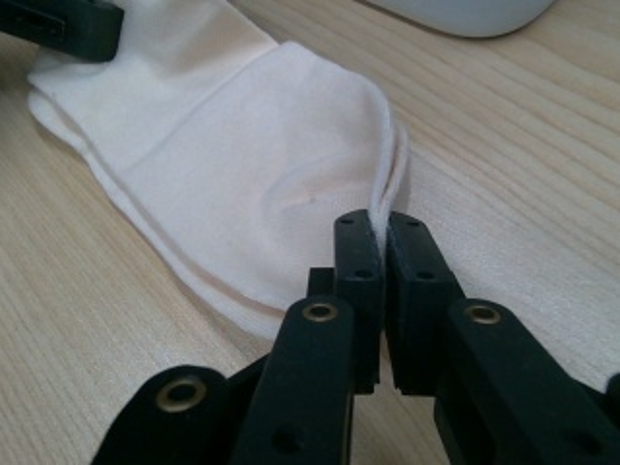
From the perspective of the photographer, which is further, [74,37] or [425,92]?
[74,37]

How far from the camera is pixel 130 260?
14.0 cm

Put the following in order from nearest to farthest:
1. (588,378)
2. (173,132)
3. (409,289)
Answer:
1. (409,289)
2. (588,378)
3. (173,132)

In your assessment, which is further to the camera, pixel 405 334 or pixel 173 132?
pixel 173 132

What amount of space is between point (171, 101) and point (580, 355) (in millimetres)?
159

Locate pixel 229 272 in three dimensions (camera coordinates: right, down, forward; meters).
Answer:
(-0.021, 0.010, 0.111)

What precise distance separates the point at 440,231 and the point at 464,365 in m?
0.07

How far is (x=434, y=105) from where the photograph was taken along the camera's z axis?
0.14m

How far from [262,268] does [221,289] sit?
1.2 cm

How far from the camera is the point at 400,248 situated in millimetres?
84

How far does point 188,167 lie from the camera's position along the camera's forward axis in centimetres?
14.0

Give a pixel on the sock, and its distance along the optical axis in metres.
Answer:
(252,183), 0.128 metres

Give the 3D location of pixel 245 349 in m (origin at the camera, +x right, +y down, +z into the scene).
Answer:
(-0.015, 0.028, 0.102)

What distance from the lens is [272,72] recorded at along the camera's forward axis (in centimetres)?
14.9

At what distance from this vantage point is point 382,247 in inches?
3.73

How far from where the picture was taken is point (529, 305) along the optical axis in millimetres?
108

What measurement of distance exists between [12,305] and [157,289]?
1.99 inches

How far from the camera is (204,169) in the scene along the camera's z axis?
13.8 cm
